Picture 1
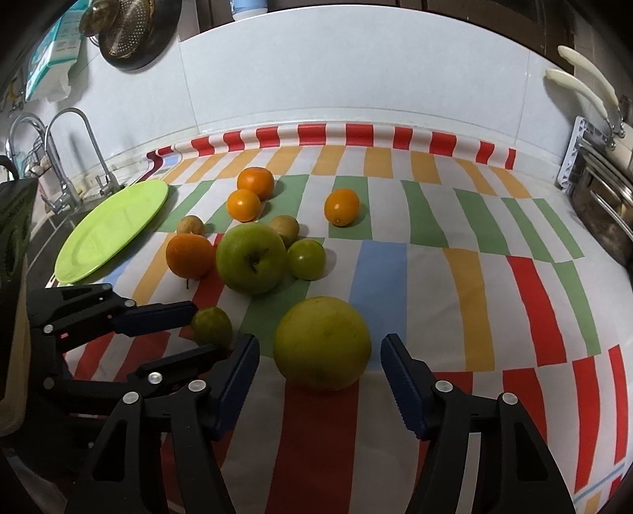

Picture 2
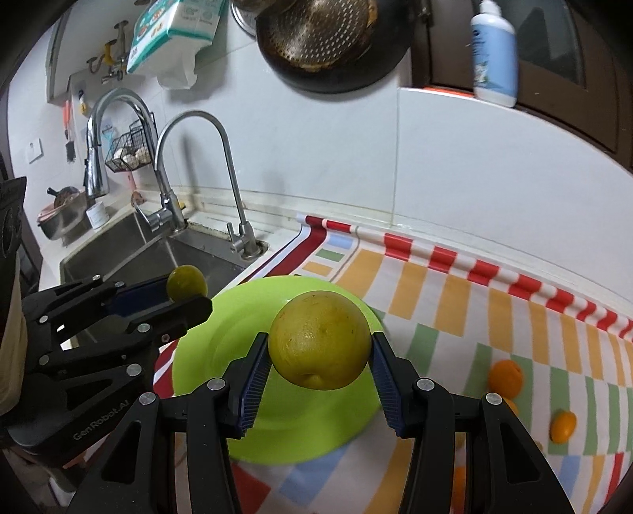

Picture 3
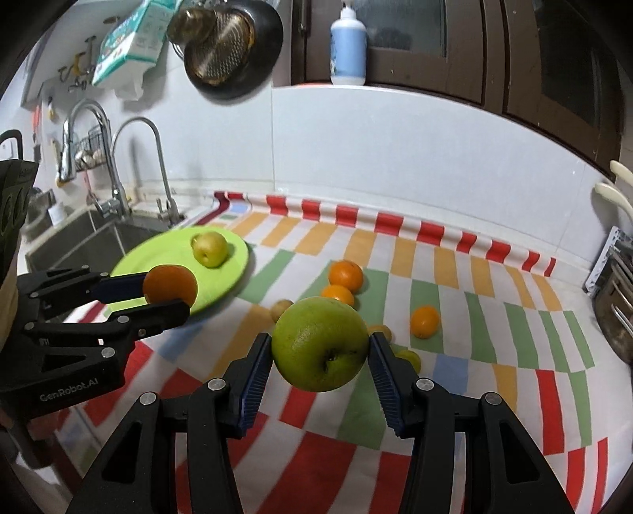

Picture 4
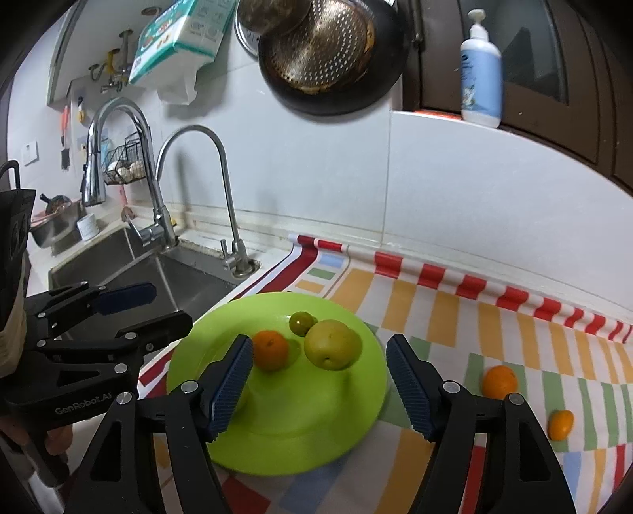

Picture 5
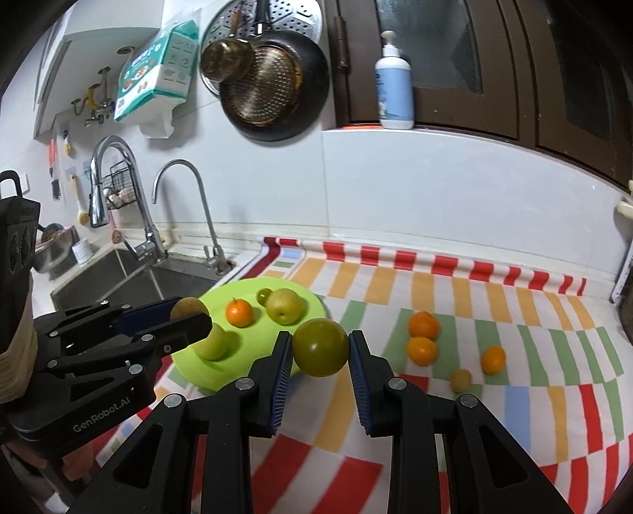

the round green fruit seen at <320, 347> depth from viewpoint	10.7 centimetres
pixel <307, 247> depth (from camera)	48.8 centimetres
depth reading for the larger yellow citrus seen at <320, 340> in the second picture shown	9.5 centimetres
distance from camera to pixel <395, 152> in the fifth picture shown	35.1 centimetres
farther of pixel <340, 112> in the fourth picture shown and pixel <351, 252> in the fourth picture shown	Pixel <351, 252> in the fourth picture shown
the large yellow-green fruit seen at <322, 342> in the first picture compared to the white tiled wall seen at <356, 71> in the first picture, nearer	The large yellow-green fruit
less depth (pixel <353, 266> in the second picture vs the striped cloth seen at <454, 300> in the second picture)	The striped cloth seen at <454, 300> in the second picture
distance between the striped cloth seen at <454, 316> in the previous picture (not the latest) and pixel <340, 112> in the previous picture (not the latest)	32.1 centimetres
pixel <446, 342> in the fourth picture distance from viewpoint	25.6 centimetres
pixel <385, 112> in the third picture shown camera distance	31.1 centimetres
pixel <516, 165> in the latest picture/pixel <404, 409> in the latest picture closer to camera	Pixel <404, 409> in the latest picture
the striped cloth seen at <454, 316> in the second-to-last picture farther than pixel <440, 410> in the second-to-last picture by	22.4 centimetres
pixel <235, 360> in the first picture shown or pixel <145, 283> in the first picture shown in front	Pixel <235, 360> in the first picture shown
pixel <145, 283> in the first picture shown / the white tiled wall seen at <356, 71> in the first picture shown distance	38.8 centimetres
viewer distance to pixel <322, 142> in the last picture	38.5 centimetres
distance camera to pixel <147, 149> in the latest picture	53.2 centimetres
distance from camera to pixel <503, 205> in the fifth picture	31.8 centimetres
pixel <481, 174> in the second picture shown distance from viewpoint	23.9 centimetres
